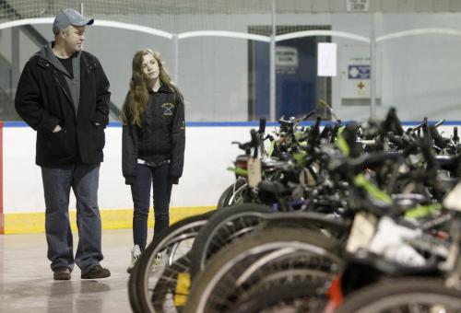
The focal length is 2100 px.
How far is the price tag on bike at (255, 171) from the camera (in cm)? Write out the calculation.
Edges: (254, 158), (254, 187)
Real span ≈ 12.9 cm
Span in pixels = 187 − 158 = 29 px
Distance = focal length × real span / span in pixels = 2100 × 12.9 / 29 = 934.1 cm
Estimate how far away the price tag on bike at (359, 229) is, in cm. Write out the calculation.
Edges: (365, 212), (353, 252)
Real span ≈ 12.4 cm
Span in pixels = √((365 − 353)² + (252 − 212)²) = 42 px
Distance = focal length × real span / span in pixels = 2100 × 12.4 / 42 = 620.0 cm
